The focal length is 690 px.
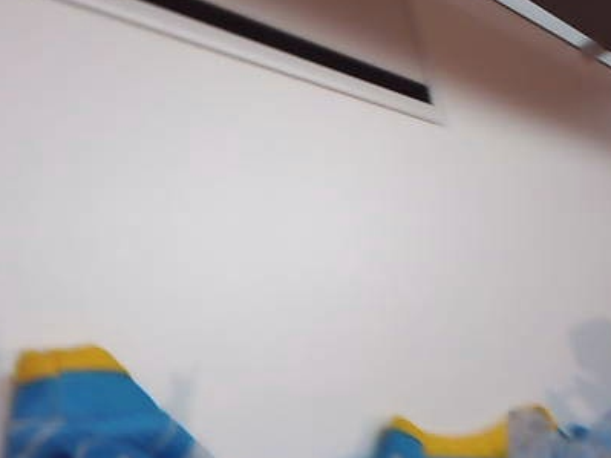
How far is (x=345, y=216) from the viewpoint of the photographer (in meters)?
0.35

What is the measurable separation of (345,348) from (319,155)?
0.10 metres

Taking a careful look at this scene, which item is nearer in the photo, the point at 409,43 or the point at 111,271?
the point at 111,271

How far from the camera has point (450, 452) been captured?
0.32 m

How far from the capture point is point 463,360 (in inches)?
14.46

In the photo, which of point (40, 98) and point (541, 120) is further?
point (541, 120)

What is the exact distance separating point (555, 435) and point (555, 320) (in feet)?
0.33

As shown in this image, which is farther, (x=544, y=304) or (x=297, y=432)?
(x=544, y=304)

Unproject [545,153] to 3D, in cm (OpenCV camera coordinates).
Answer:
(19.1, -6.0, 54.8)

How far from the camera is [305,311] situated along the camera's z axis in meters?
0.30

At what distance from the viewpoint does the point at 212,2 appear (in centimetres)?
33.9

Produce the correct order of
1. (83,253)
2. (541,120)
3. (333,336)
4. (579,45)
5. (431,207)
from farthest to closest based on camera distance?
1. (579,45)
2. (541,120)
3. (431,207)
4. (333,336)
5. (83,253)

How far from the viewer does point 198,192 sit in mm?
286

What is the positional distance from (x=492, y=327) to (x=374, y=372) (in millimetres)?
113

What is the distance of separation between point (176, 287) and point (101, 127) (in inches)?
2.64

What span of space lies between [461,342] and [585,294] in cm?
17.6

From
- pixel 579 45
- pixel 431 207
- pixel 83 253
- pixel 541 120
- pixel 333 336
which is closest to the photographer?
pixel 83 253

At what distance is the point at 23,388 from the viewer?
0.669 ft

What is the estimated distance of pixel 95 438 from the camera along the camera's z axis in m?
0.18

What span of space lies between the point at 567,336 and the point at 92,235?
33.2 cm

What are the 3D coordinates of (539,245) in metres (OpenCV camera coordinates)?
(0.163, 0.012, 0.479)

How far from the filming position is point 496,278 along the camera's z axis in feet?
1.39

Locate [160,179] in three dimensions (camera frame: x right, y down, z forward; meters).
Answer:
(-0.057, -0.019, 0.275)
